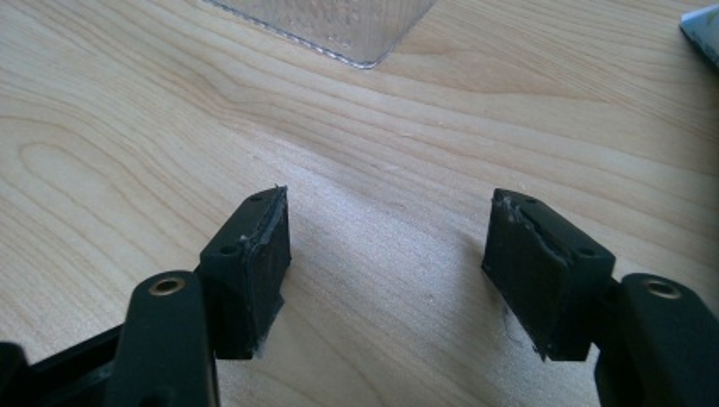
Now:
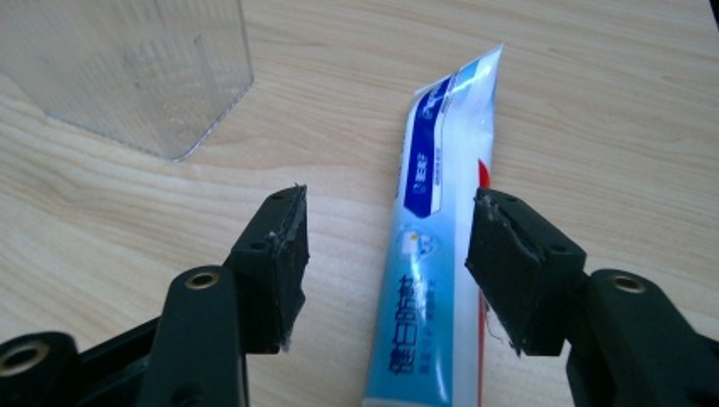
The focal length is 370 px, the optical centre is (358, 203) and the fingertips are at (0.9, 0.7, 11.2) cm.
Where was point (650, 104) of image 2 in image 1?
out of view
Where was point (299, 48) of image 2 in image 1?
out of view
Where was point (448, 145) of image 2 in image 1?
out of view
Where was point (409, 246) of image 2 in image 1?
out of view
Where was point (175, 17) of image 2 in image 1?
out of view
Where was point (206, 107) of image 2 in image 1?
[398, 7]
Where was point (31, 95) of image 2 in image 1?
out of view
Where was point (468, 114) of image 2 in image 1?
out of view
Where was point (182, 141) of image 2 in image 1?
[370, 45]
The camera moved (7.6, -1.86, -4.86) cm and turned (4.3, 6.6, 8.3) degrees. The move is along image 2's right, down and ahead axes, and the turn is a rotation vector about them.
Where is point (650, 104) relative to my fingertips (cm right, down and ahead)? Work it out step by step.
Match in image 1: out of view, so can't triangulate
Depth ≈ 23.4 cm
Right of the camera ≈ 18.7 cm
Down from the camera ≈ -6.3 cm
From the fingertips = (right, down, depth) − fingertips = (18.7, -6.3, 23.4) − (0.9, 0.7, 11.2) = (17.8, -7.0, 12.2) cm
Between the fingers? no
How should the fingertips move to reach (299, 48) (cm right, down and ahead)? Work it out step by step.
Match in image 1: out of view, so can't triangulate
Depth ≈ 25.7 cm
Right of the camera = (x − centre x) × depth ÷ focal length = (299 − 358) × 25.7 ÷ 370 = -4.1 cm
Down from the camera = (y − centre y) × depth ÷ focal length = (48 − 203) × 25.7 ÷ 370 = -10.8 cm
From the fingertips = (right, down, depth) − fingertips = (-4.1, -10.8, 25.7) − (0.9, 0.7, 11.2) = (-5.0, -11.5, 14.5) cm
Between the fingers? no
